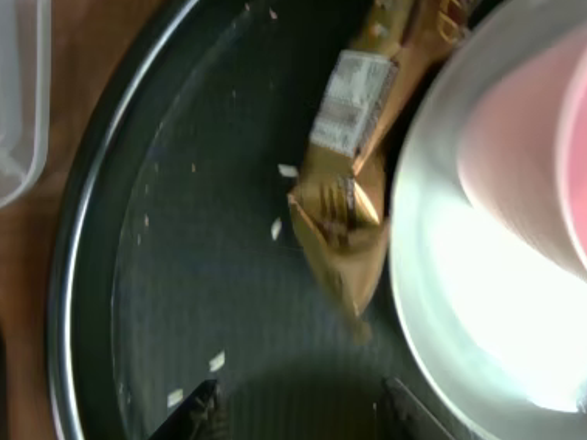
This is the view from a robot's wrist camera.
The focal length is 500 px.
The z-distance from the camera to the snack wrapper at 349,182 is 14.9 centimeters.
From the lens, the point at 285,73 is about 17.4 centimeters away.
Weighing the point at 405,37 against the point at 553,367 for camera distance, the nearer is the point at 405,37.
